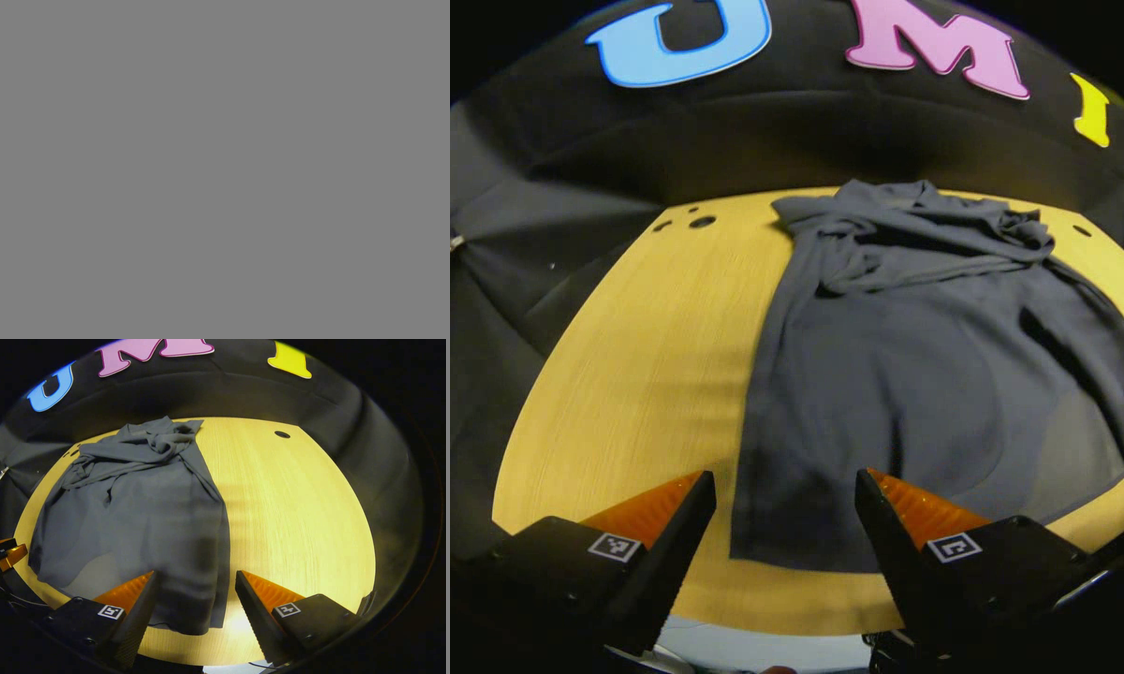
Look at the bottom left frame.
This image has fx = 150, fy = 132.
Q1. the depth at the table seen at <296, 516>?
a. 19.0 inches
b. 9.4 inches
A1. b

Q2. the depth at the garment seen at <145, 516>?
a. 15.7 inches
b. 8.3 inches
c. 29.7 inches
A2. b

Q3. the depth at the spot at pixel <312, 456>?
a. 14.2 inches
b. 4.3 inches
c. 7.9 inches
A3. a

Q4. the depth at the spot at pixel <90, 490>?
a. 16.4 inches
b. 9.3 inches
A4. b

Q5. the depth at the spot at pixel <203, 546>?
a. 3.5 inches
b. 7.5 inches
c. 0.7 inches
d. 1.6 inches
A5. b

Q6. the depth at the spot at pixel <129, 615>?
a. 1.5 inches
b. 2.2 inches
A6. b

